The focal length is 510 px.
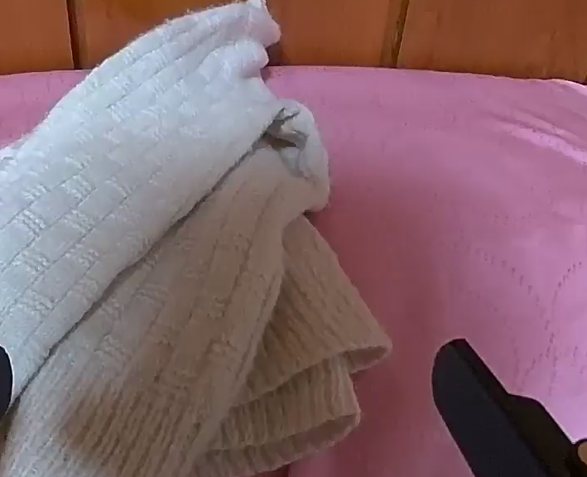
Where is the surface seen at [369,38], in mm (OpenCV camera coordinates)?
(94, -231, 562)

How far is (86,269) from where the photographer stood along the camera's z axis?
22.3cm

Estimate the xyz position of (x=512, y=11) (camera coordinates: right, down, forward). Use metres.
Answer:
(0.293, -0.282, 0.568)

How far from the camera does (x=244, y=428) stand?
0.22 meters

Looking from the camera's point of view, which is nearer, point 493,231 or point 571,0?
point 493,231

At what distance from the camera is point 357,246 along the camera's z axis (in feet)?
1.12

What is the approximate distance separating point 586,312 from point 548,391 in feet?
0.27

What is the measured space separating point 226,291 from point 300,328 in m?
0.04

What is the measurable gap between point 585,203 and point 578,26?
33.9cm

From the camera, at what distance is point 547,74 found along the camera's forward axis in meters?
0.64

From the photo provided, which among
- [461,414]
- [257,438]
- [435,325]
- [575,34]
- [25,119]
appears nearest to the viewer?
[461,414]

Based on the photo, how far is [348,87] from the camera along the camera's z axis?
538mm

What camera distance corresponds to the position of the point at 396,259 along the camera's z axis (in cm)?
33.7

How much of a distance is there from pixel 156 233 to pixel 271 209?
6.4 cm

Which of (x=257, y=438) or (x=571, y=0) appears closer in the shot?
(x=257, y=438)

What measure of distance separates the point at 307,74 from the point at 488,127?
208mm

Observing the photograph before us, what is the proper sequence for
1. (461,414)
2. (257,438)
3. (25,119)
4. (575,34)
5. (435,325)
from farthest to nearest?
1. (575,34)
2. (25,119)
3. (435,325)
4. (257,438)
5. (461,414)

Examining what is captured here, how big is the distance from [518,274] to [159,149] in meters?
0.26

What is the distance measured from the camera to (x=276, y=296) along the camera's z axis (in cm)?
23.4

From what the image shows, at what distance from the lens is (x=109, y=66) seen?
0.33 meters

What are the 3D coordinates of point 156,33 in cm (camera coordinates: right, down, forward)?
(-10.2, -15.8, 36.0)

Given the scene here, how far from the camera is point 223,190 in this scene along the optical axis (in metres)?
0.27
